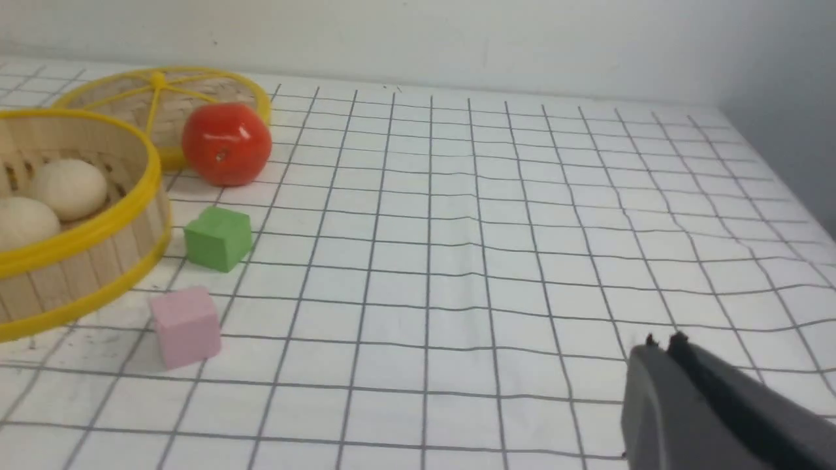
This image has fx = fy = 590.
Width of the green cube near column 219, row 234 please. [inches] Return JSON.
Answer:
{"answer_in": 2.1}
